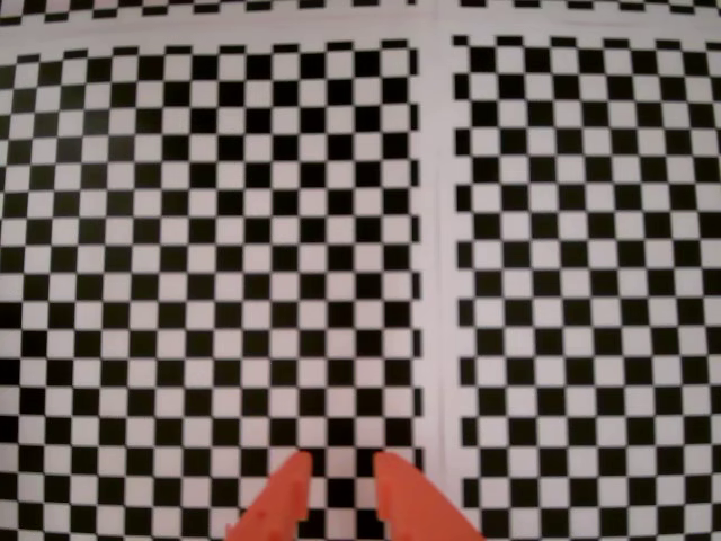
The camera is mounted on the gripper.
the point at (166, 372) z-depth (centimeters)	10.0
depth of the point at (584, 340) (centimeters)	10.1
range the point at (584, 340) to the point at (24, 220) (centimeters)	14.8
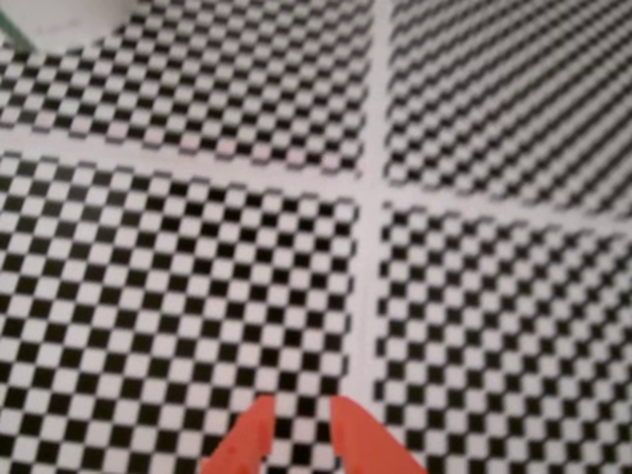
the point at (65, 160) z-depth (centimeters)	12.8
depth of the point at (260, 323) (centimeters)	12.2
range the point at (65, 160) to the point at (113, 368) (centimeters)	7.8
